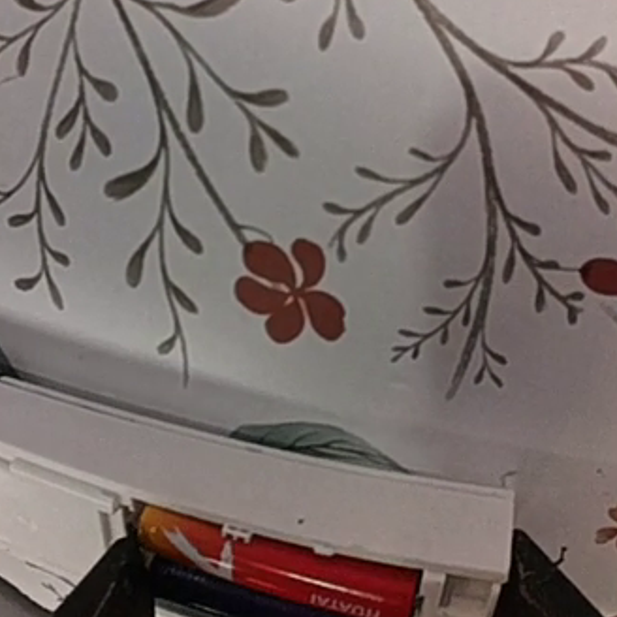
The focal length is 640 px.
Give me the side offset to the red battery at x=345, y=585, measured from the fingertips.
Seen from the wrist camera, the red battery at x=345, y=585 is offset from the fingertips by 0.003 meters right.

